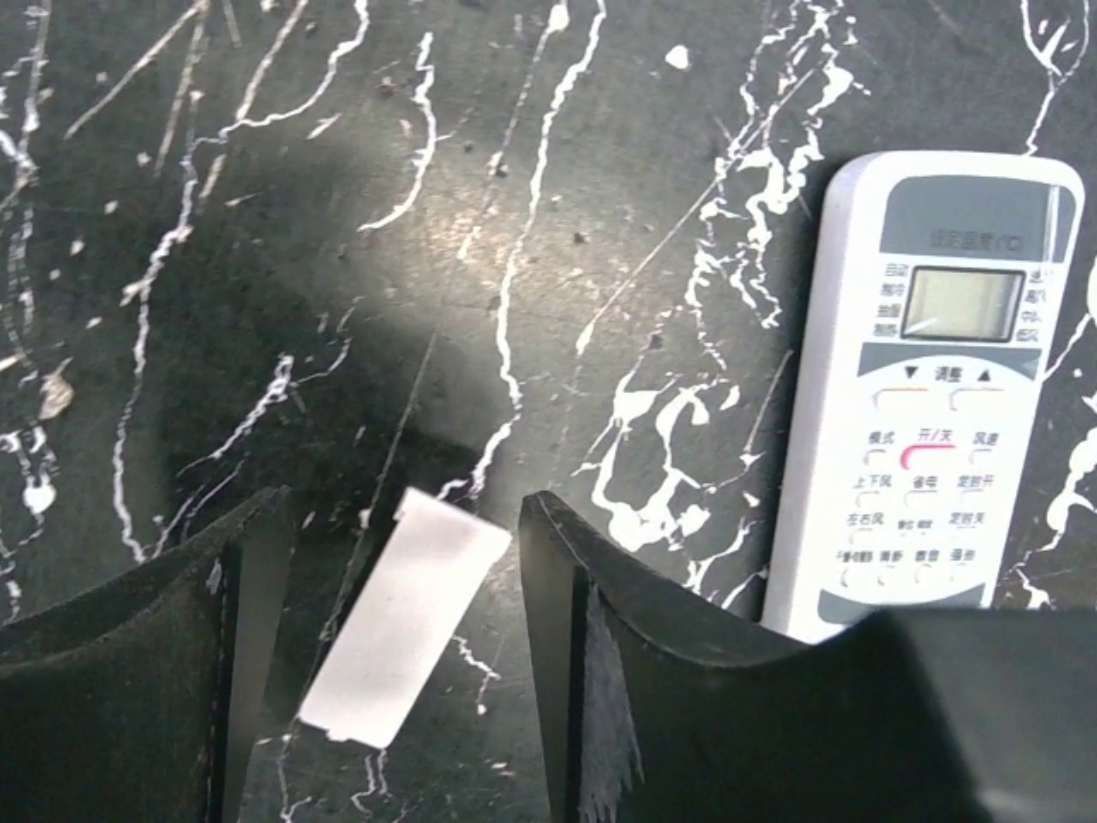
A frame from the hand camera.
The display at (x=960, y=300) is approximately 1.5cm in width.
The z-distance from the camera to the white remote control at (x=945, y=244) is 15.5cm.
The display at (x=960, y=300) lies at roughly 15.9cm from the camera.
